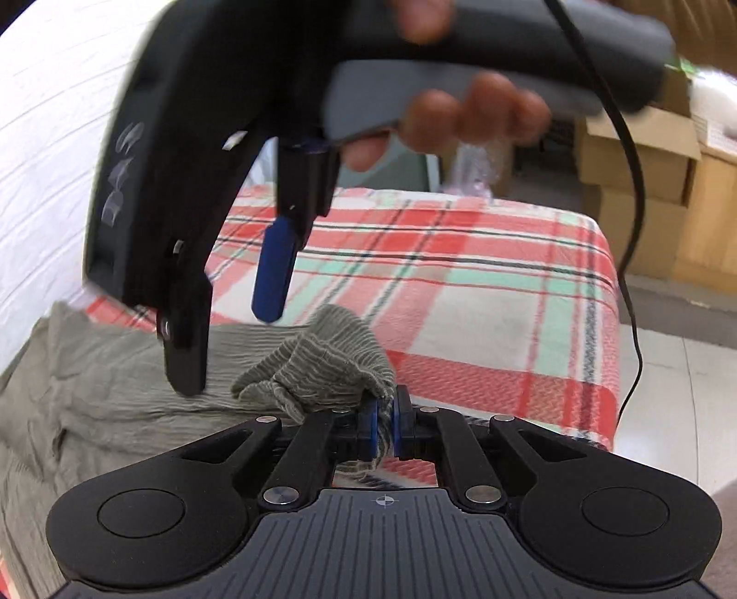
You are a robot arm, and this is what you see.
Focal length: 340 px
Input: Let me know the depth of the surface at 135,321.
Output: roughly 31.8 centimeters
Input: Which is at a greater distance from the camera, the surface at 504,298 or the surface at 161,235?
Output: the surface at 504,298
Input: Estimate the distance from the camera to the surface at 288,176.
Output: roughly 13.0 centimeters
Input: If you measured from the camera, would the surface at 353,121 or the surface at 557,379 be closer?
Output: the surface at 353,121
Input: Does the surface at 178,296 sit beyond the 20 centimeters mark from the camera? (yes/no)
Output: no
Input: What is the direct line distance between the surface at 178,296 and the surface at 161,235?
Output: roughly 2.3 centimeters
